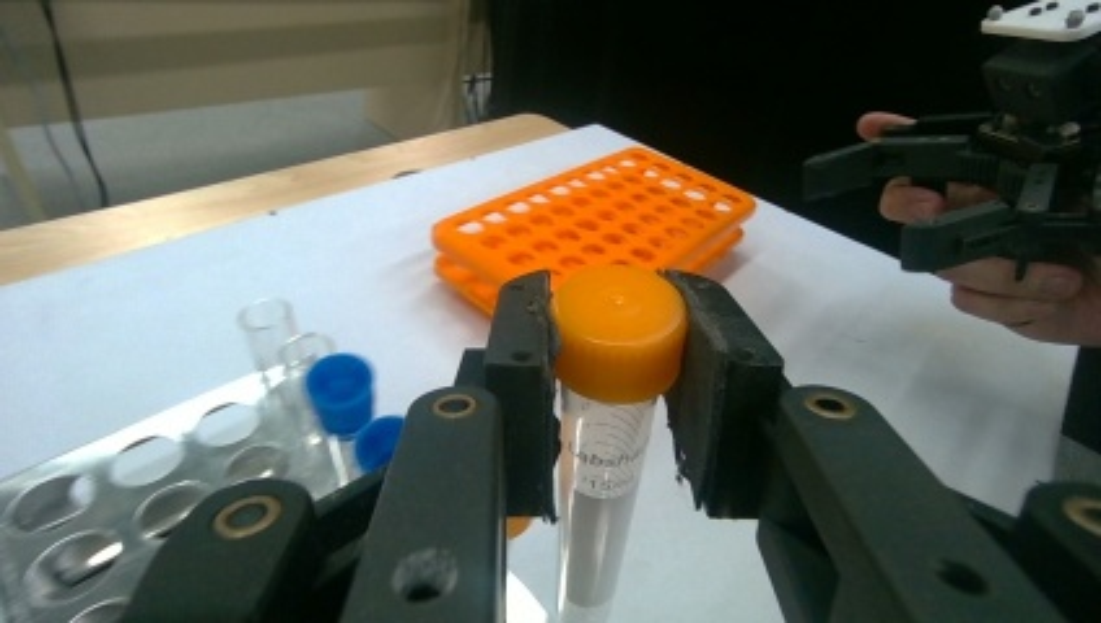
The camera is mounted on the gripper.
the blue cap at column 338, row 377 grasp width:
1.5 cm
depth at the blue cap at column 338, row 377:
14.0 cm
the orange rack distance from viewpoint:
40.3 cm
